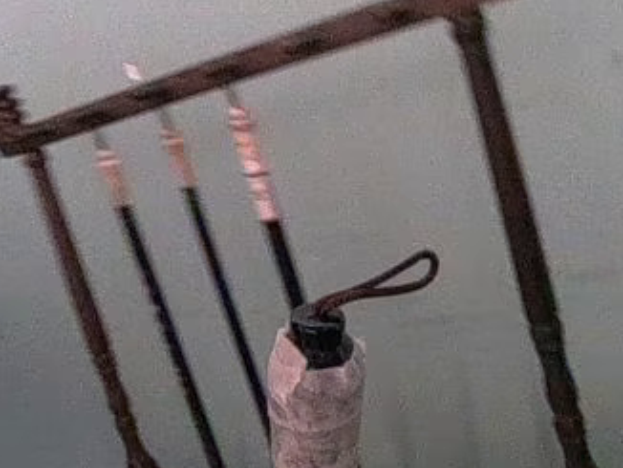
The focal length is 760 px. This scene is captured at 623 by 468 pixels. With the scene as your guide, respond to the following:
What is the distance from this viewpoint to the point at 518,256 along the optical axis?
11.52 inches

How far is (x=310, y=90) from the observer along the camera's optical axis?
17.57 inches

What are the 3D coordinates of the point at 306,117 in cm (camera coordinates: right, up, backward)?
(-0.3, 7.1, -45.4)

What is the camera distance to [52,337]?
0.673 meters

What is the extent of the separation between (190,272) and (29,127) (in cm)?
19.0

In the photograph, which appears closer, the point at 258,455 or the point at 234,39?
the point at 234,39

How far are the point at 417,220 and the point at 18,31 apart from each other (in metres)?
0.340

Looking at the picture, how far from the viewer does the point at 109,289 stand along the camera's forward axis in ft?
1.991

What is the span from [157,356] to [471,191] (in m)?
0.307

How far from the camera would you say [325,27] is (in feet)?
0.969

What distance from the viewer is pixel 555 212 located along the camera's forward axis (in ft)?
1.312

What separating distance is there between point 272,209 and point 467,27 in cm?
11.2

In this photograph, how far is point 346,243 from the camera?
473 mm

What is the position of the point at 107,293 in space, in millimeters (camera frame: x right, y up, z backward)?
(-167, -48, -610)

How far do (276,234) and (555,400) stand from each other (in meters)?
0.132

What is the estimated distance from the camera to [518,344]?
43.9 centimetres

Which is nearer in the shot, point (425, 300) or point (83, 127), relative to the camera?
point (83, 127)

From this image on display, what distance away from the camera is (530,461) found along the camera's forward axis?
0.464 m

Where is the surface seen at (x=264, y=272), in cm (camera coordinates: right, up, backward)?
(-3.2, -2.6, -51.5)

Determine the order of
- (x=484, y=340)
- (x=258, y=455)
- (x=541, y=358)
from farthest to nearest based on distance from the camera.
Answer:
(x=258, y=455)
(x=484, y=340)
(x=541, y=358)

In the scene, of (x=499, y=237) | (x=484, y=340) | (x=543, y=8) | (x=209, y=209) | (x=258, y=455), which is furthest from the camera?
(x=258, y=455)

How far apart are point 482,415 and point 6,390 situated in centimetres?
49.6

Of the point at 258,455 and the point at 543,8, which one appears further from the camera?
the point at 258,455
